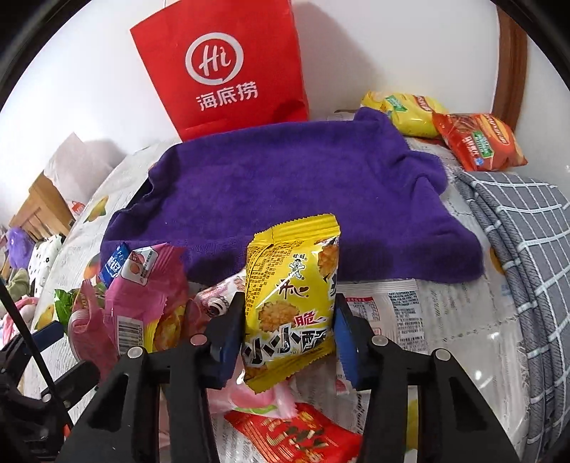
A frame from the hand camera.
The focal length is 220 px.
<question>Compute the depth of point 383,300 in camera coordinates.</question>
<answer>135 millimeters</answer>
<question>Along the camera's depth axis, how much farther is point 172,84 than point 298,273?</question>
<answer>139 millimeters</answer>
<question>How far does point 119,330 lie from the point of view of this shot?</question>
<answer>86 millimeters</answer>
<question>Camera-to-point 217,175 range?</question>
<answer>266 millimeters</answer>
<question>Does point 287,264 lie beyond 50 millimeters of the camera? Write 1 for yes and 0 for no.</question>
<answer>1</answer>
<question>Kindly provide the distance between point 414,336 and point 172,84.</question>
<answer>412 millimeters</answer>
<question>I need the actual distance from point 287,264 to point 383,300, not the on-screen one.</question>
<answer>83 millimeters</answer>
